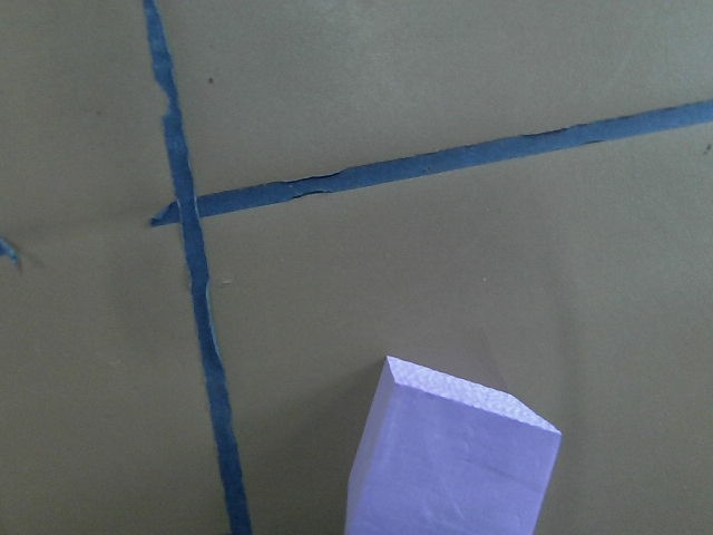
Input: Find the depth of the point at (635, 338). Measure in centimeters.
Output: Somewhere near 24.0 cm.
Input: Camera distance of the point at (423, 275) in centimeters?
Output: I'd say 24.1 cm.
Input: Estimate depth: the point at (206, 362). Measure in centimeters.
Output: Its depth is about 24.0 cm.
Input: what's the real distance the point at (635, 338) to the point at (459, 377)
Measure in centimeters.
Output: About 8.4 cm apart.
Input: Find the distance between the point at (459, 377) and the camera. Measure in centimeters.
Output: Its depth is about 23.9 cm.
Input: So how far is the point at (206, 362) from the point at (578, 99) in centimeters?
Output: approx 21.4 cm
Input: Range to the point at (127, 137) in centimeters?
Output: I'd estimate 24.3 cm.
